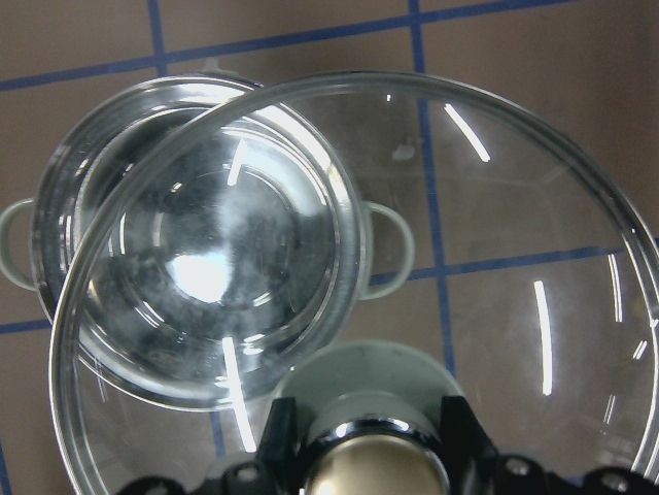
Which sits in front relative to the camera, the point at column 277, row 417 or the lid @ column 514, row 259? point at column 277, row 417
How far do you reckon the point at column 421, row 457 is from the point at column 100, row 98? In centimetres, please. 45.0
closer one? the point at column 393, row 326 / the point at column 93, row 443 point at column 93, row 443
